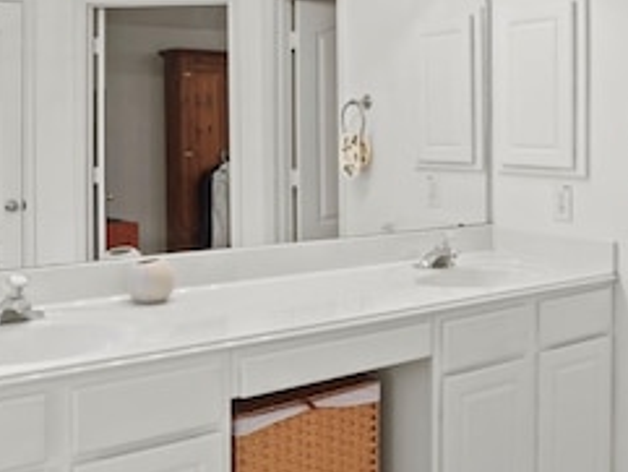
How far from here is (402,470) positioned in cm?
245

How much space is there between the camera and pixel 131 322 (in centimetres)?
215

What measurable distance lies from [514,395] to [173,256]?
101 cm

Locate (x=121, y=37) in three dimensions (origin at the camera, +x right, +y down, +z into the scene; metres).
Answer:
(-0.52, -0.53, 2.38)

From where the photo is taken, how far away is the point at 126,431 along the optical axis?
6.10ft

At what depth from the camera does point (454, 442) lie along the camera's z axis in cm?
238

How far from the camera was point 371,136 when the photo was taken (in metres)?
2.84

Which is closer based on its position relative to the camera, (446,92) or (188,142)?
(188,142)

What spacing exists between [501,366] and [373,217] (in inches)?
27.1

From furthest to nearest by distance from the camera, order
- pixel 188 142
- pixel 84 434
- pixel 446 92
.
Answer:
pixel 446 92
pixel 188 142
pixel 84 434

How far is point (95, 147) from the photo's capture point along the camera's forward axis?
93.3 inches

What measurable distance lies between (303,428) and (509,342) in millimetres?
623

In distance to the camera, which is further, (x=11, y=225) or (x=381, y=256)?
(x=381, y=256)

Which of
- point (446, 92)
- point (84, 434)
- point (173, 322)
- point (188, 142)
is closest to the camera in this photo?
point (84, 434)

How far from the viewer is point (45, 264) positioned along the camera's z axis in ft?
7.63

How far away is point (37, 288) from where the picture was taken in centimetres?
231

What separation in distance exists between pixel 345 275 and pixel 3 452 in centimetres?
126

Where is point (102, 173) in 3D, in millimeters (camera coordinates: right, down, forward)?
(-556, -171, 2387)

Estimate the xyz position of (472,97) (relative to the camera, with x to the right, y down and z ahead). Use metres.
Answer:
(0.55, -0.48, 3.02)

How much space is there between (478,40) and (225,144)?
1.02 meters

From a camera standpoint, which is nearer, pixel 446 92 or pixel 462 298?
pixel 462 298

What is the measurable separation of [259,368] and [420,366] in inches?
20.5

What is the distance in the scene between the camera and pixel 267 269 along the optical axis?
2680 mm
